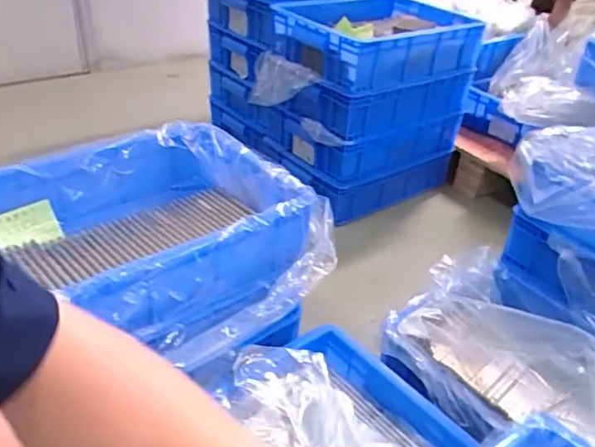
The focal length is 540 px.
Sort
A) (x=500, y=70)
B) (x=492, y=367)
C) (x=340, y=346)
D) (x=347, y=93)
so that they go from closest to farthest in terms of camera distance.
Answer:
1. (x=492, y=367)
2. (x=340, y=346)
3. (x=347, y=93)
4. (x=500, y=70)

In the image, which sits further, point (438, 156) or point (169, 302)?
point (438, 156)

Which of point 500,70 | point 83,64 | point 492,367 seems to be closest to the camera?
point 492,367

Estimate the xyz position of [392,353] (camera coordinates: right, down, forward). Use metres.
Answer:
(0.143, 0.194, 0.799)

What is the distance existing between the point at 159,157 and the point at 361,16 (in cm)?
72.5

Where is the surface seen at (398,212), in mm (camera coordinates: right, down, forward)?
(254, -27, 1356)

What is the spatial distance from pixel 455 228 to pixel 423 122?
0.267 meters

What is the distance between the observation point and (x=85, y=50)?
1.949 meters

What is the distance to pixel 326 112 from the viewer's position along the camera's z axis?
1172mm

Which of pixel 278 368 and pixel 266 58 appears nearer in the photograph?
pixel 278 368

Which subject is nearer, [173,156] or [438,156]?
[173,156]

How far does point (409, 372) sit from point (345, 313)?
349mm

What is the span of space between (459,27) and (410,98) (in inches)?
7.53

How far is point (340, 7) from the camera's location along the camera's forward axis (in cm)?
133.3

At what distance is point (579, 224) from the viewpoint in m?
0.807

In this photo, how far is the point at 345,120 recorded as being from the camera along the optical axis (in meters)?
1.158

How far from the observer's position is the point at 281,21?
1.221 metres

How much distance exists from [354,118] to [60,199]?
0.606m

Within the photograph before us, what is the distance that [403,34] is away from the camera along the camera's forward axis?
112.8 cm

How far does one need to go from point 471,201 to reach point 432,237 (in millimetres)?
223

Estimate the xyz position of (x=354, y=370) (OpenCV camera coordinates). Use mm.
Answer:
(87, 223, 811)

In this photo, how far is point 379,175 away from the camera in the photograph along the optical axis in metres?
1.293

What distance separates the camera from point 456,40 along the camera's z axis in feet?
4.051
